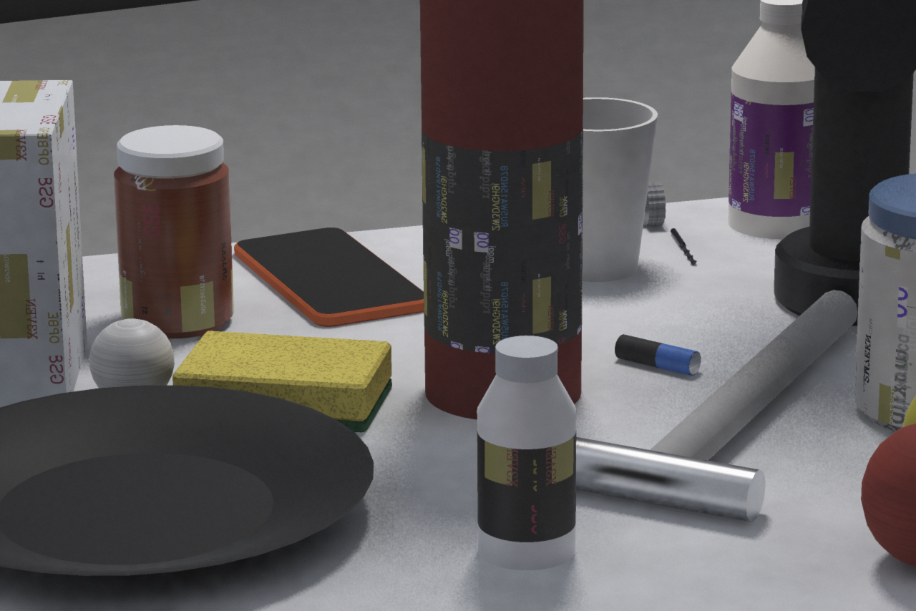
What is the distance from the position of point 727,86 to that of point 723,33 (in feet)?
1.15

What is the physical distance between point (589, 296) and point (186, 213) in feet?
0.85

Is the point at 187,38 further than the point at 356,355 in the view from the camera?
Yes

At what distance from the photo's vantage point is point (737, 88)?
1.90 metres

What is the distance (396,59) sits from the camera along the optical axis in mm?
5068

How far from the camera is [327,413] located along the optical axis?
1.61 m

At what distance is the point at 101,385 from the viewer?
1634 mm

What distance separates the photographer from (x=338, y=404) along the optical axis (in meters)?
1.60

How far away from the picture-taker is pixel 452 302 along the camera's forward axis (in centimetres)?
160.7

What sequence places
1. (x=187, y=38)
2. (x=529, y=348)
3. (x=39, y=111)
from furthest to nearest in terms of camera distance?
1. (x=187, y=38)
2. (x=39, y=111)
3. (x=529, y=348)

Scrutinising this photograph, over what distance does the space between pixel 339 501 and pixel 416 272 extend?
0.40 metres

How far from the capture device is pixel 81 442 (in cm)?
157.5

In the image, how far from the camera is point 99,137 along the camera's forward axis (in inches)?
182.96

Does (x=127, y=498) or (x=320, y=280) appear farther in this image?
(x=320, y=280)

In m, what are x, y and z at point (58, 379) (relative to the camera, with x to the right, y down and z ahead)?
(-0.221, 0.041, 1.629)

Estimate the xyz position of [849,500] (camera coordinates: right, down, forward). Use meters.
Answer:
(0.201, 0.100, 1.515)

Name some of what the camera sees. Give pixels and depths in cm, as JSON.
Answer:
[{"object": "battery", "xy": [658, 354], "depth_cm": 168.6}]

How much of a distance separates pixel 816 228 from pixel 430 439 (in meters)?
0.31
